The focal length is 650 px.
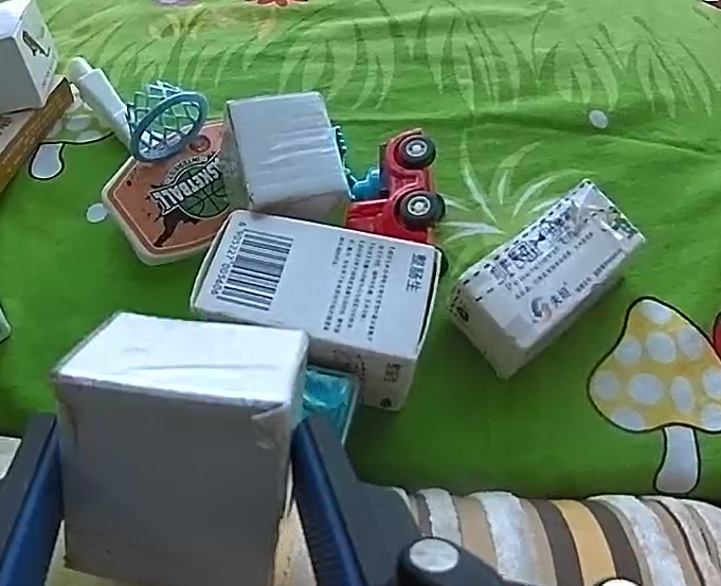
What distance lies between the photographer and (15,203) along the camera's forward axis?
25.2 centimetres

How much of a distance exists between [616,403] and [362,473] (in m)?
0.094

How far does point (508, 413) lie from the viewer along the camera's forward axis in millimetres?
216

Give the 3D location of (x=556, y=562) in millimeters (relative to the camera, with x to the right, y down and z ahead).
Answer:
(52, 65, 148)

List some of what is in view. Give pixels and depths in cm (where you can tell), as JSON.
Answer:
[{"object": "red toy car", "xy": [399, 179], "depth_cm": 22.6}, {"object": "basketball-hoop toy", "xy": [174, 174]}, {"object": "barcode box", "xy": [311, 279], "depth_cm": 19.3}, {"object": "teal pack", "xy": [327, 396]}, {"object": "white cube box", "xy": [174, 447], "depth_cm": 9.7}]

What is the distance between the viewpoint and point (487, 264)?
0.707 feet

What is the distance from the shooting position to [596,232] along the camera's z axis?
0.225 m

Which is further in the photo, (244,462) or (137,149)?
(137,149)

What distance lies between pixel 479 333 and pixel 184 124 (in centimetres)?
13.5

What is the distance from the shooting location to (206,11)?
1.078 ft

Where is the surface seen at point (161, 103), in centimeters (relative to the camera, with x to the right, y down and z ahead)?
(-6.9, -6.7, 21.6)

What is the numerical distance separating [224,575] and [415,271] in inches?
4.46

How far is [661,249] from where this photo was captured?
25.3cm

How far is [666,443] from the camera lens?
0.210m

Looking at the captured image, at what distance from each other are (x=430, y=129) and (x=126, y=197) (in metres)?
0.133

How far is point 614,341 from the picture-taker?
0.760 ft

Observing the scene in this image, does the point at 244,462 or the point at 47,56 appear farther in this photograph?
the point at 47,56

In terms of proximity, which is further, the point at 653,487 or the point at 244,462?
the point at 653,487
